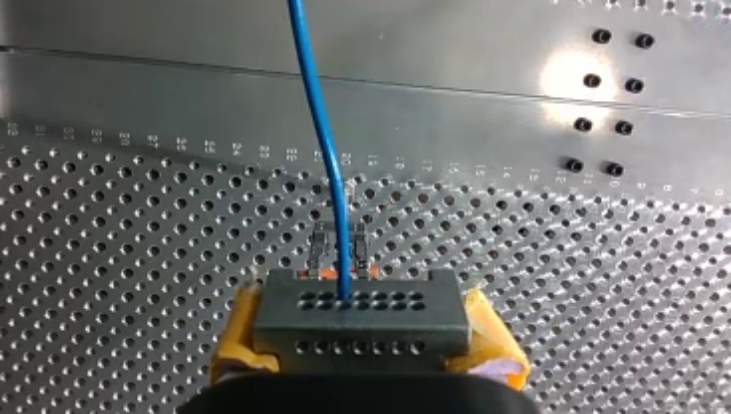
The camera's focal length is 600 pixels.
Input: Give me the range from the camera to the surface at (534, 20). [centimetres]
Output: 41.8 cm
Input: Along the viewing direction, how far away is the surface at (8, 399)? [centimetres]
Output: 48.9 cm
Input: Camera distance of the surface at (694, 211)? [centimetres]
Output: 46.0 cm
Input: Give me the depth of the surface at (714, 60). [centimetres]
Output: 42.9 cm
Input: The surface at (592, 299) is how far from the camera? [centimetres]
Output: 47.8 cm
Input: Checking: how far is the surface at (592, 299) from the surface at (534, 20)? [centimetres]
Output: 21.9 cm
